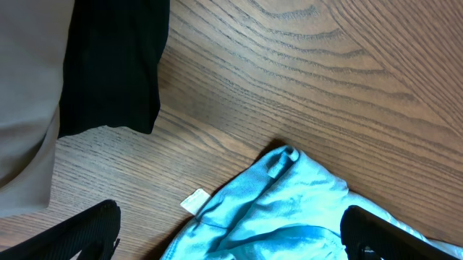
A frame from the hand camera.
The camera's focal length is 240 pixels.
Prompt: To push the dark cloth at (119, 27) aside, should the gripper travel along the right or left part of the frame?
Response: left

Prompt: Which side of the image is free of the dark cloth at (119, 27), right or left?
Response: right

